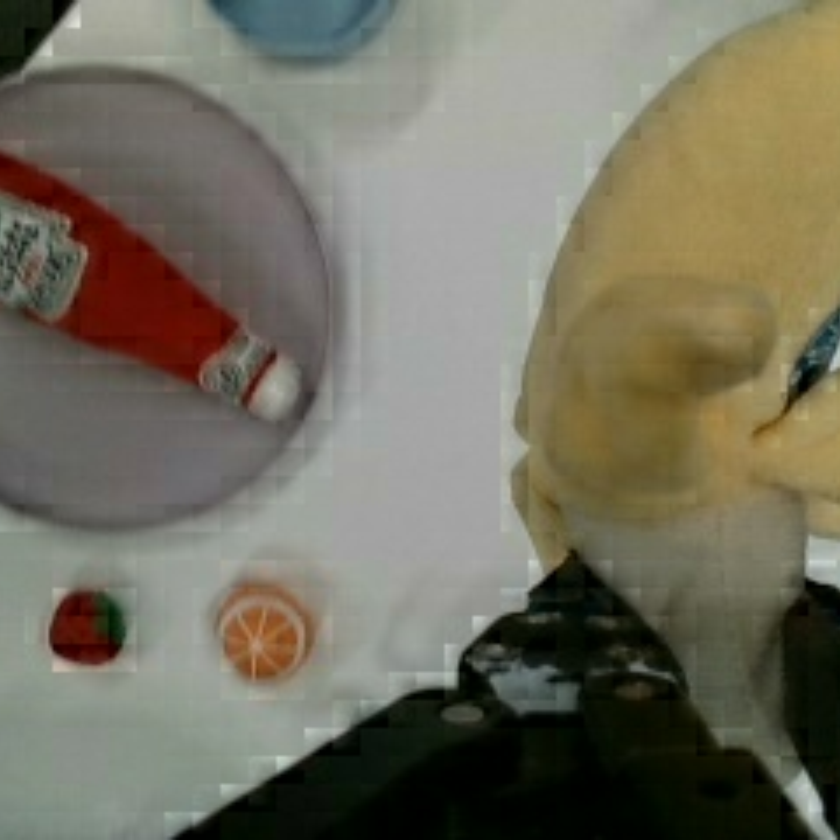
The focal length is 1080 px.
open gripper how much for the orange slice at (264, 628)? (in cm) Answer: The orange slice at (264, 628) has a width of 4.9 cm.
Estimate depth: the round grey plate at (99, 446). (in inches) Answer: From the lens, the round grey plate at (99, 446) is about 23.3 in away.
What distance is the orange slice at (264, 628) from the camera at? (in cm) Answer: The orange slice at (264, 628) sits 58.5 cm from the camera.
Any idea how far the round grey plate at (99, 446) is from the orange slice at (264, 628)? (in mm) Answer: A string stretched from the round grey plate at (99, 446) to the orange slice at (264, 628) would measure 135 mm.
